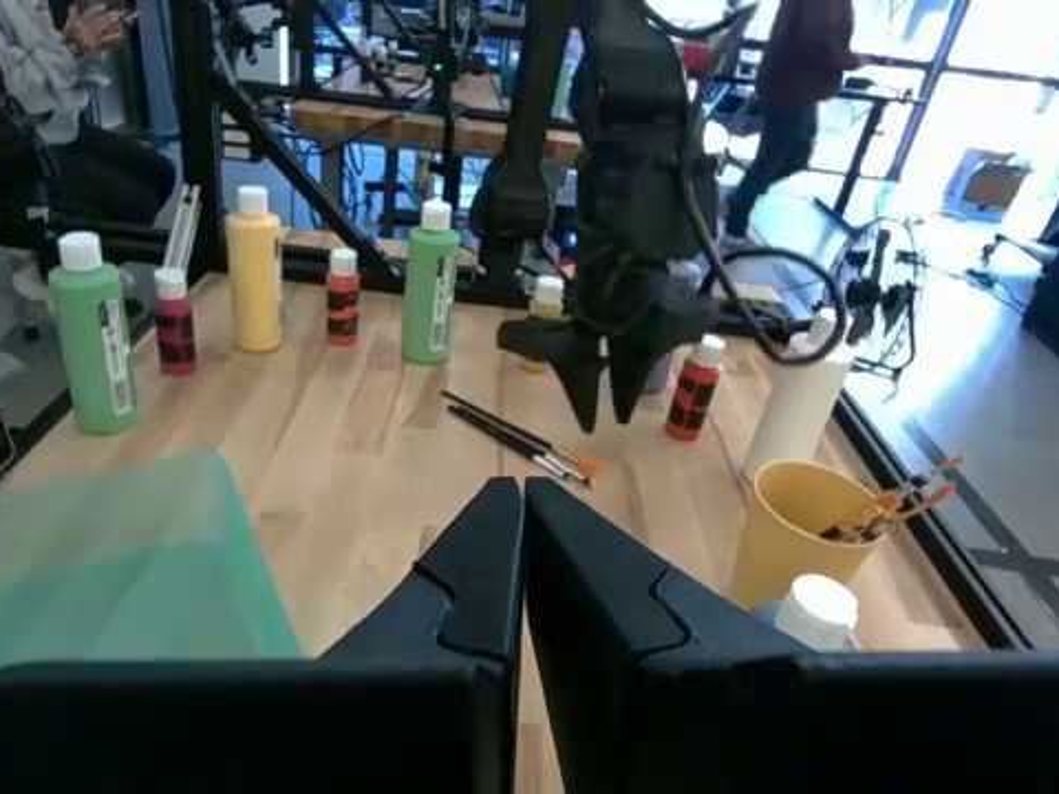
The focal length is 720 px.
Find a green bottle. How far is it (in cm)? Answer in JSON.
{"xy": [87, 290], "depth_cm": 53.3}
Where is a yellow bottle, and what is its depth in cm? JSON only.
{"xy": [254, 228], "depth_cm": 66.5}
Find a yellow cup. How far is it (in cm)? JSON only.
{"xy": [808, 495], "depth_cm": 47.7}
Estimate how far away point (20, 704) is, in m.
0.035
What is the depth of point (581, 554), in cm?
7.9
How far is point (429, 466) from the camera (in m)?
0.606
